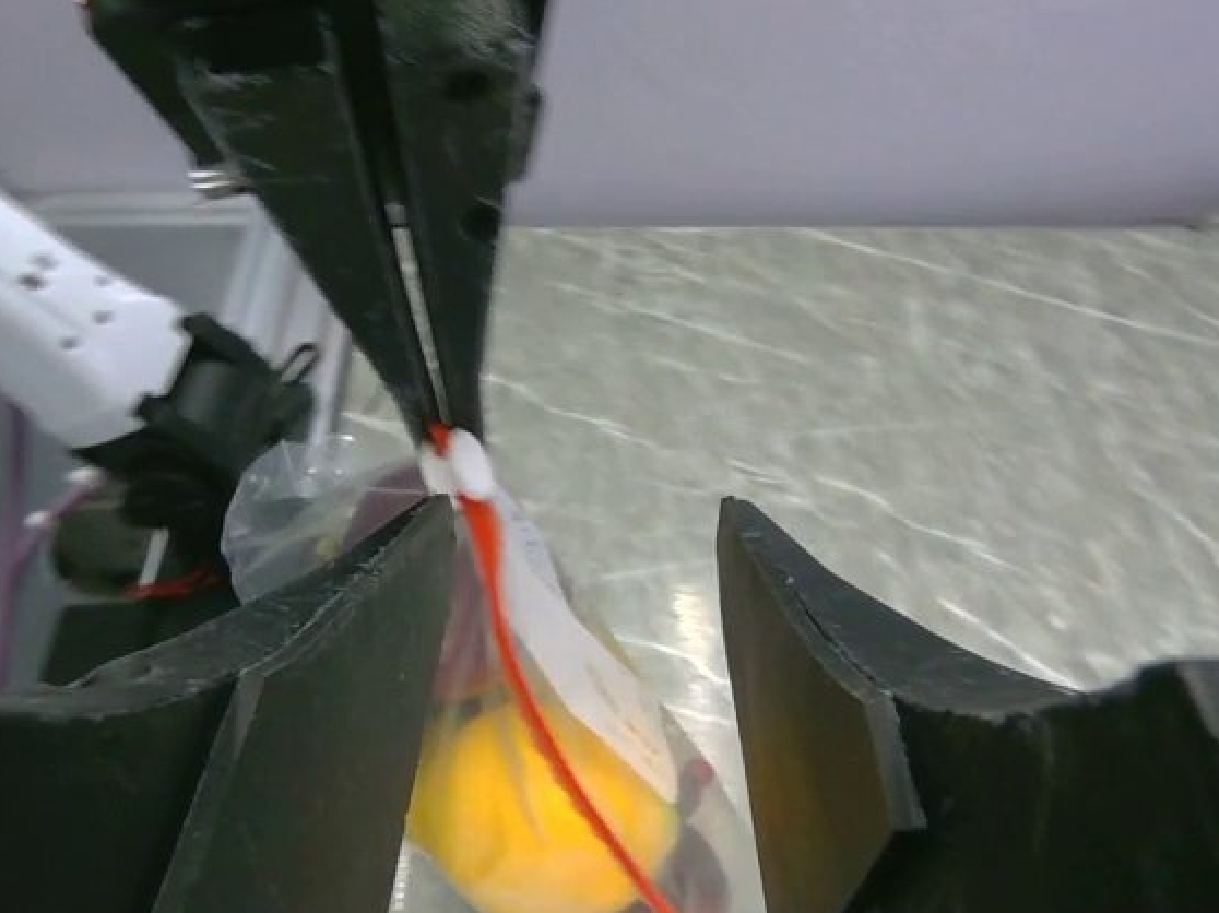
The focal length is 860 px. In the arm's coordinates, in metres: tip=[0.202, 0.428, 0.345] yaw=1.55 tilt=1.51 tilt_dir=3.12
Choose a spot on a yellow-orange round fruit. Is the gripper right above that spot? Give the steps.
Yellow-orange round fruit: pixel (492, 813)
Spot straight below the gripper: (584, 728)
Offset right in the picture ≈ -0.027 m
Offset up in the picture ≈ -0.021 m
Picture right, in the arm's axes = (cos(yaw), sin(yaw)) = (cos(1.55), sin(1.55)) = (0.021, 1.000)
Picture up, in the arm's axes = (-sin(yaw), cos(yaw)) = (-1.000, 0.021)
Move = offset right × picture right + offset up × picture up = -0.027 × (0.021, 1.000) + (-0.021) × (-1.000, 0.021) = (0.020, -0.027) m
Target = tip + move = (0.202, 0.428) + (0.020, -0.027) = (0.222, 0.401) m
Distance to move = √(0.020² + (-0.027)²) = 0.034 m
Lined up (within 0.02 m)? 0.034 ≥ 0.02, so no
